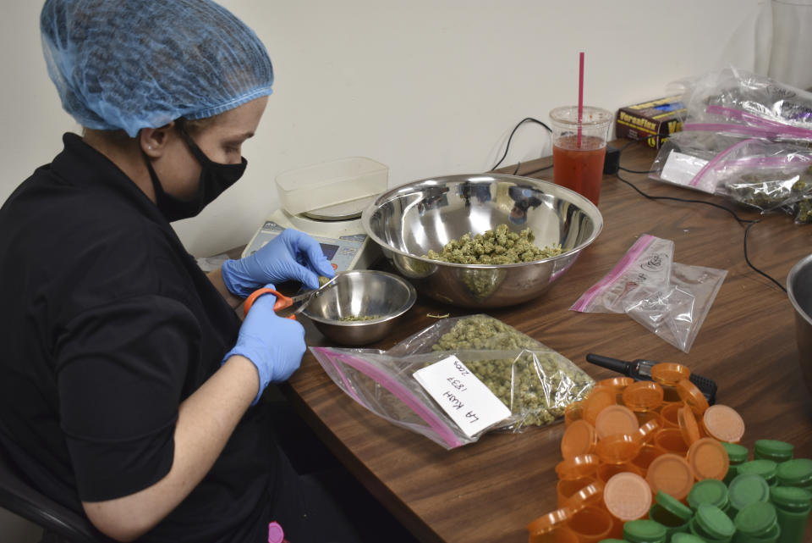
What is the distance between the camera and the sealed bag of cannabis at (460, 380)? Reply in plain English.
38 inches from the camera.
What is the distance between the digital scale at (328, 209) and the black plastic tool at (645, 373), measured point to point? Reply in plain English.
I get 23 inches.
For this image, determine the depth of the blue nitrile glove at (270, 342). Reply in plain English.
Roughly 38 inches from the viewpoint.
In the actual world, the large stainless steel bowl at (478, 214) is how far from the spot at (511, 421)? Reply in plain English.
It's about 19 inches.
